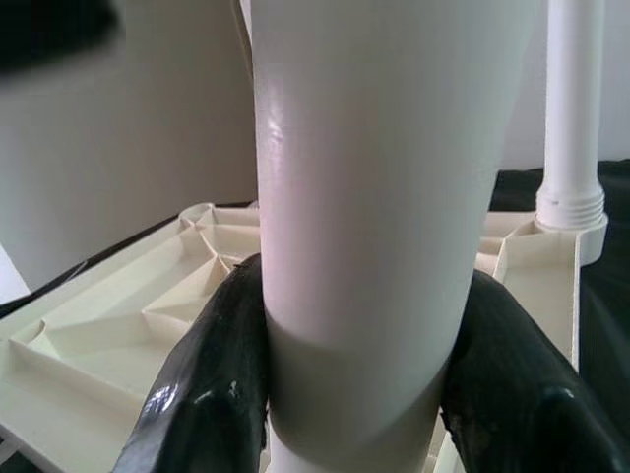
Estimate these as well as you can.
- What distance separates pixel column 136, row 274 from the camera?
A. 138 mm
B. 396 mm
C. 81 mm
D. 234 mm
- B
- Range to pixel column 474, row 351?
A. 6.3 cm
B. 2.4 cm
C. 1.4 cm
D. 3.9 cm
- A
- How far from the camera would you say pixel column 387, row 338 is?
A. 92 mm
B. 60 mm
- B
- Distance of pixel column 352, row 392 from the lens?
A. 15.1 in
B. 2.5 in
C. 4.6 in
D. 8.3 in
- B
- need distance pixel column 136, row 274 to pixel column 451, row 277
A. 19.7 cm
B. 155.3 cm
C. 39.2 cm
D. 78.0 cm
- C
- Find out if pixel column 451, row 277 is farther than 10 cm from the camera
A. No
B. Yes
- A
